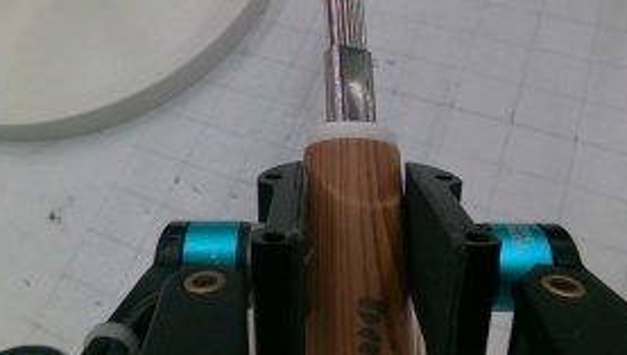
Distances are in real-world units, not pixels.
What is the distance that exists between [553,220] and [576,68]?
69 millimetres

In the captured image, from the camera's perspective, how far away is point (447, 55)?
212 mm

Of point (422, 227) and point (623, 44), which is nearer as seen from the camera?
point (422, 227)

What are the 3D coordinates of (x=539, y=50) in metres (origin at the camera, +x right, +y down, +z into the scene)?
(0.096, -0.054, 0.208)

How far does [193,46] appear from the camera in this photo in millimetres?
213

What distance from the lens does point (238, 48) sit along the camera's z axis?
22.4 cm

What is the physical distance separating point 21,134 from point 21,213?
0.035 meters

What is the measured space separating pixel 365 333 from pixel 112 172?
15.8cm

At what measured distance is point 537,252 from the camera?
0.234 ft

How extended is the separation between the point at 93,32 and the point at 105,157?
0.061 metres

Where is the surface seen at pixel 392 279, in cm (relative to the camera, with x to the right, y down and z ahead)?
(1.3, 1.7, 8.1)

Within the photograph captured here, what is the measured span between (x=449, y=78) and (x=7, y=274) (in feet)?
0.635

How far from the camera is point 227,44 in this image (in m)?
0.219

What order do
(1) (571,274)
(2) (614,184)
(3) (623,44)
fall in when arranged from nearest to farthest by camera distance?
(1) (571,274)
(2) (614,184)
(3) (623,44)

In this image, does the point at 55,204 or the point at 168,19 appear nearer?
the point at 55,204

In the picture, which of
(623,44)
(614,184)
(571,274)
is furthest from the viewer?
(623,44)

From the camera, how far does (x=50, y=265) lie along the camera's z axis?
18.8 cm

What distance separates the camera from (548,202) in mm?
179

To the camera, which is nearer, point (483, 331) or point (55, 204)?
point (483, 331)

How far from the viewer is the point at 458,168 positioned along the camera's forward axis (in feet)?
0.619

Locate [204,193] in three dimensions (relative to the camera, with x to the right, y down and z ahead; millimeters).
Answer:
(-43, 6, 195)

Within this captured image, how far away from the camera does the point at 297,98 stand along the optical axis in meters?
0.209

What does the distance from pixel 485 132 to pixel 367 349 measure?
0.139 metres
